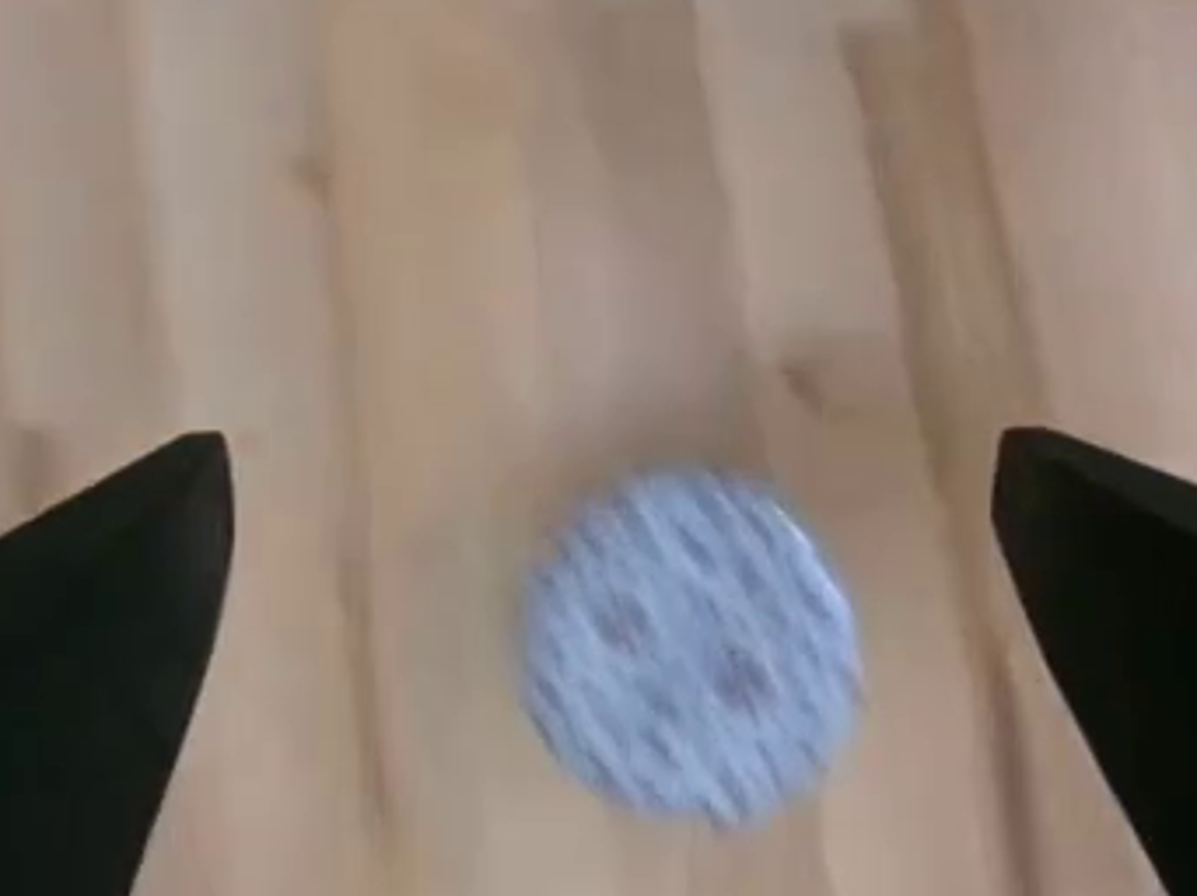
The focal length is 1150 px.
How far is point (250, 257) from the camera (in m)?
0.276
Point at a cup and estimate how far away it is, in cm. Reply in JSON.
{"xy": [687, 645], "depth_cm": 21.1}
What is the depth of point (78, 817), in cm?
7.7
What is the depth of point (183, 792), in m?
0.271
